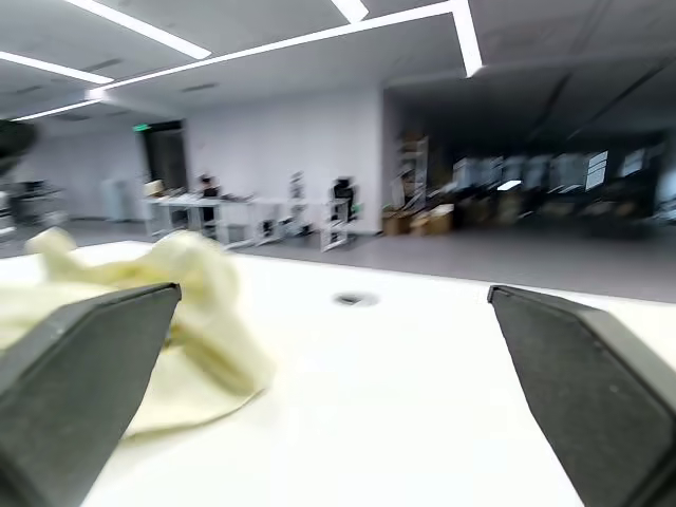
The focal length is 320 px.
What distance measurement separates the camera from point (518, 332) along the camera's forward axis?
83 mm

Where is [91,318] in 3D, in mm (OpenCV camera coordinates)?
(-46, 9, 61)

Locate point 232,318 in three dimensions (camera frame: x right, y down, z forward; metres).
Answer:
(-0.063, 0.028, 0.193)

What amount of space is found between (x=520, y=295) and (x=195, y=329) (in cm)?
16.7

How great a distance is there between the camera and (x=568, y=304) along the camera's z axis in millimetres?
68

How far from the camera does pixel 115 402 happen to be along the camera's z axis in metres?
0.07

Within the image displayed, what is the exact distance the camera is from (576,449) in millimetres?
63

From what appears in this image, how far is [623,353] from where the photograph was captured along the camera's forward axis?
0.176 feet

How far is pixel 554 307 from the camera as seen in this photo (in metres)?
0.07

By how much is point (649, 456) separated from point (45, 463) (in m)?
0.10

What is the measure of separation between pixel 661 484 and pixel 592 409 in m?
0.01

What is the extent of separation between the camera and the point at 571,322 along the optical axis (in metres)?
0.06

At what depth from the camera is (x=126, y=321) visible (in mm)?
70

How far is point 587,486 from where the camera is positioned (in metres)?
0.06

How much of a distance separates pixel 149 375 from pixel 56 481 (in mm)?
29

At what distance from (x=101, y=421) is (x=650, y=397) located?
3.81 inches

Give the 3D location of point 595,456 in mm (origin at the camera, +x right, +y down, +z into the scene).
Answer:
(48, 34, 59)
